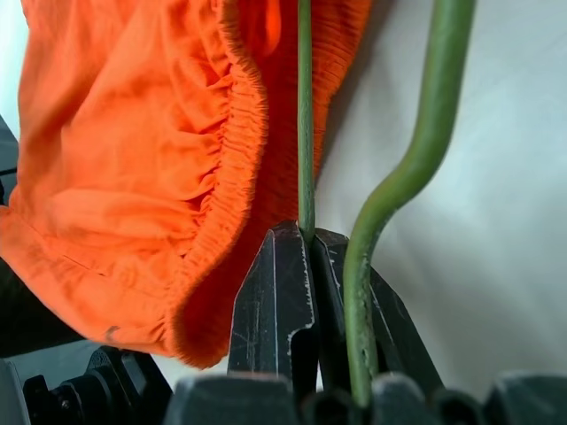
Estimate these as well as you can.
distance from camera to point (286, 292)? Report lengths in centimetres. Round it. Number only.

6

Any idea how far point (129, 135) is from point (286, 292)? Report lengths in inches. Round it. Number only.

6

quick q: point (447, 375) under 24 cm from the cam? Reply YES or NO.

YES

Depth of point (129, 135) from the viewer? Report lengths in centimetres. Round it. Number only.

17

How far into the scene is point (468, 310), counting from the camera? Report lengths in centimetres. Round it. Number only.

10

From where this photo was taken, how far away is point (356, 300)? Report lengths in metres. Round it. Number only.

0.06

